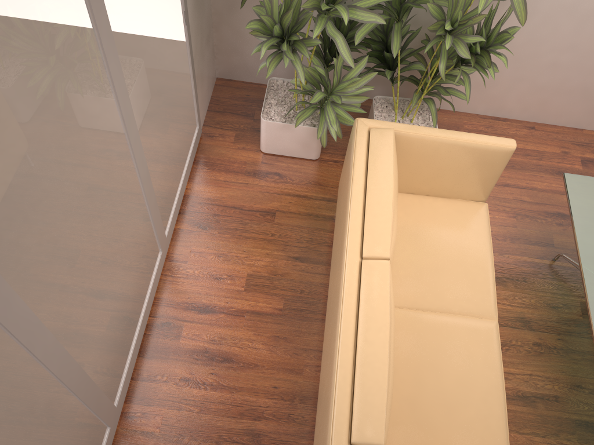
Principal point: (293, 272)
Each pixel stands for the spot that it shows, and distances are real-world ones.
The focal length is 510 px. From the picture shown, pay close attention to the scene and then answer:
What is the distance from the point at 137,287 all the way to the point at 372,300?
124 centimetres

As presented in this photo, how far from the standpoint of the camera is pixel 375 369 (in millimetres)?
1986

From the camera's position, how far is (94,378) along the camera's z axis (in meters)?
2.19

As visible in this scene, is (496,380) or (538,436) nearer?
(496,380)

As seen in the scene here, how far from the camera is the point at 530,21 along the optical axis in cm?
326

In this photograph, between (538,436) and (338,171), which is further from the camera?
(338,171)

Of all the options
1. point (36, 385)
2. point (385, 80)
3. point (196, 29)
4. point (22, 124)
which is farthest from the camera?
point (385, 80)

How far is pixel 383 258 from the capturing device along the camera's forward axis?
2.25m

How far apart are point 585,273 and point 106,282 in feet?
7.60

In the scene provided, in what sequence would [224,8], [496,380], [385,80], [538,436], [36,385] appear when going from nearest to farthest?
[36,385], [496,380], [538,436], [224,8], [385,80]

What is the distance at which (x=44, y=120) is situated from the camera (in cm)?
149

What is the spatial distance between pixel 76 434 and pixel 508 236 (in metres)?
2.79

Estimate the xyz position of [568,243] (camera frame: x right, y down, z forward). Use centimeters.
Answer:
(182, -19, 339)

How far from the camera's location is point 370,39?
308 cm

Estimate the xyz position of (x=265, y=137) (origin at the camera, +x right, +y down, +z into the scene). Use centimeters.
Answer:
(-19, -91, 345)

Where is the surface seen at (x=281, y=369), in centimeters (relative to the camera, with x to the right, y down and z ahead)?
(-7, 54, 282)

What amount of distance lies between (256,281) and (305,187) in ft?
2.63

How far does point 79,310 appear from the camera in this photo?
1935 mm

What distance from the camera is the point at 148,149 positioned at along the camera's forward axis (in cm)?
250

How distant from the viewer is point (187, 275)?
3.07 m

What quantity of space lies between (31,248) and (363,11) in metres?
1.85

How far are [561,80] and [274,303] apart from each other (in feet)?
8.49

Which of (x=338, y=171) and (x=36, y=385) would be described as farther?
(x=338, y=171)
